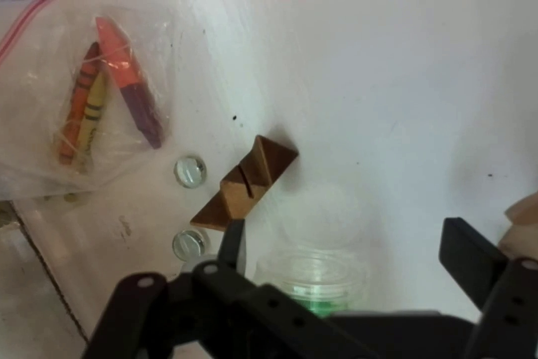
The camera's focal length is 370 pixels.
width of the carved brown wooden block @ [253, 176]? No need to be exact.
It's about 0.02 meters across.
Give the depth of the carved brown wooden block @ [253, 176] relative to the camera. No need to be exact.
I'd estimate 0.18 meters.
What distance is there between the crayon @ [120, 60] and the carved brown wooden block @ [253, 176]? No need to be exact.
0.09 meters
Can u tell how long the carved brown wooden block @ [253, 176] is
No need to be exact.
About 0.06 meters.
